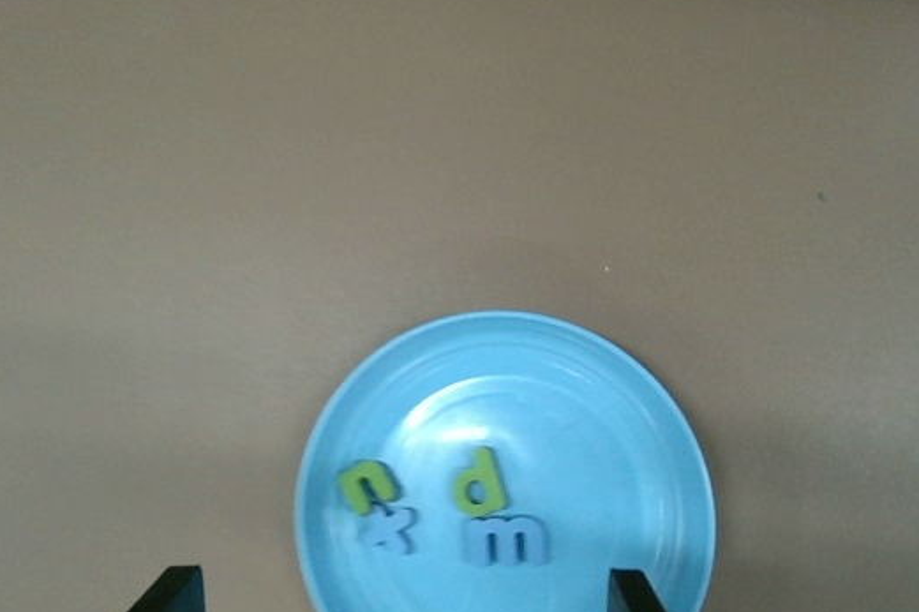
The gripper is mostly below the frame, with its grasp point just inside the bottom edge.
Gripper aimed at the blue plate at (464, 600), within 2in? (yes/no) No.
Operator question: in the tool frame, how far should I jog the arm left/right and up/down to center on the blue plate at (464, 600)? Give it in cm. 2cm right; 8cm down.
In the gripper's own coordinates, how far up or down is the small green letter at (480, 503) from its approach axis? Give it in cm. 3cm down.
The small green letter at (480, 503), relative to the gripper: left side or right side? Right.
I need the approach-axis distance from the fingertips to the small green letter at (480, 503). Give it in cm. 18cm.
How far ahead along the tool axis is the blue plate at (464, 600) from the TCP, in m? 0.17m.
